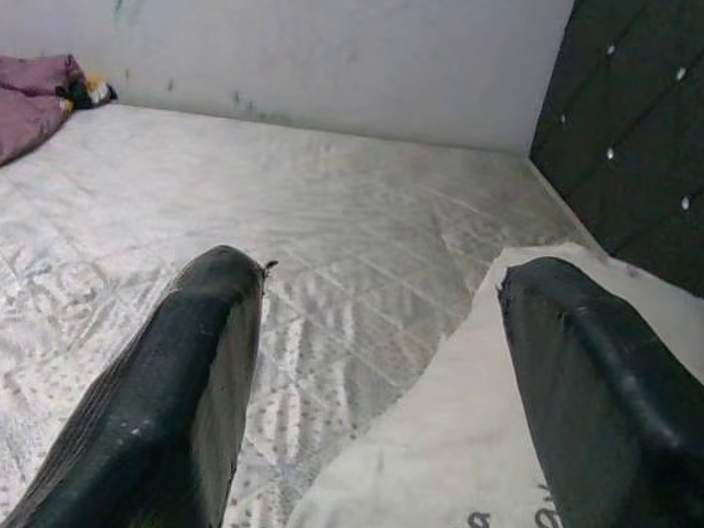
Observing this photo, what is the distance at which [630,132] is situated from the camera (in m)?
1.006

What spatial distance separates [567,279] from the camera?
3.53 inches

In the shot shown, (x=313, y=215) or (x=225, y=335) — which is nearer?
(x=225, y=335)

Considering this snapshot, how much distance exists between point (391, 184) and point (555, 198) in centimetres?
38.9

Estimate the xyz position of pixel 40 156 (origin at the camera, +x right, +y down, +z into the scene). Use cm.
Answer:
(-65.7, -22.7, 111.0)

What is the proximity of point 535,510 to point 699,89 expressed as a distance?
76.1 centimetres

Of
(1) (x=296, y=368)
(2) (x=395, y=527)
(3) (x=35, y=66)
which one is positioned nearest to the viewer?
(2) (x=395, y=527)

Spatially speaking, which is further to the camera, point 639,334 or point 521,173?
point 521,173

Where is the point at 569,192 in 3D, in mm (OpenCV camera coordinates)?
(495, -164, 1223)

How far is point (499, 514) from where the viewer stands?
15.08 inches

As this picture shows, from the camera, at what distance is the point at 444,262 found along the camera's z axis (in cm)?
95.2

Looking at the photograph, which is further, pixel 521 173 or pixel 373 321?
pixel 521 173

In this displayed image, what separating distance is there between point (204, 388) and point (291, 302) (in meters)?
0.731

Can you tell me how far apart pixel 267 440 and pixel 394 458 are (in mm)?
190

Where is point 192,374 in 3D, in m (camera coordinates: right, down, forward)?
(-0.019, 0.013, 0.063)

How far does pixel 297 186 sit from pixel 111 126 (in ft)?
1.767

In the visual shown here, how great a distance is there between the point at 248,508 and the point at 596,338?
1.653ft

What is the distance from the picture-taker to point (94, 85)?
140.7 centimetres

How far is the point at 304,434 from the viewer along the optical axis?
589mm

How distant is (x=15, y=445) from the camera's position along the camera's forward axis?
20.91 inches

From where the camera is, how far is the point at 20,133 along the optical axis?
1132mm

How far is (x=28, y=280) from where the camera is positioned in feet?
2.476

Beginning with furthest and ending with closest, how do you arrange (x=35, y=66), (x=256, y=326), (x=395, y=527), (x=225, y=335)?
(x=35, y=66), (x=395, y=527), (x=256, y=326), (x=225, y=335)
